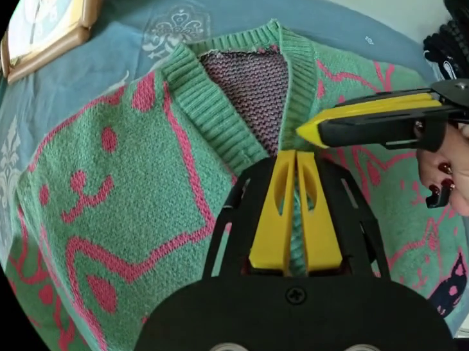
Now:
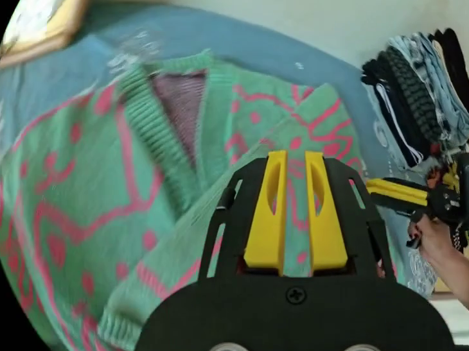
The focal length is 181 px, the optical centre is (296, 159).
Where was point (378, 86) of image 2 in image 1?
[445, 64]
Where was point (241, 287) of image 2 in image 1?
on the gripper
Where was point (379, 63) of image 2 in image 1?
[442, 37]
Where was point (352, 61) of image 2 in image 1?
[412, 35]
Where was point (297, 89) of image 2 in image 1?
[379, 67]
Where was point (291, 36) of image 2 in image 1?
[350, 8]
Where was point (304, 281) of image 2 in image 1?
on the gripper
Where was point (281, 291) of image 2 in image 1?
on the gripper
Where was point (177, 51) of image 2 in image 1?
[232, 27]
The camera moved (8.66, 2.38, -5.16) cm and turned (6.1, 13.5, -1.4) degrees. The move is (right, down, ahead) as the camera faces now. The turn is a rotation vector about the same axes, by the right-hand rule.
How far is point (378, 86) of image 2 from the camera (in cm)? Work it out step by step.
Same point in image 1: (445, 64)
Lens distortion: too large to triangulate
Depth by eye ≈ 68.9 cm
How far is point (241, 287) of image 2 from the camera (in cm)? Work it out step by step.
Same point in image 1: it moves with the camera, so can't triangulate
Depth by eye ≈ 4.8 cm
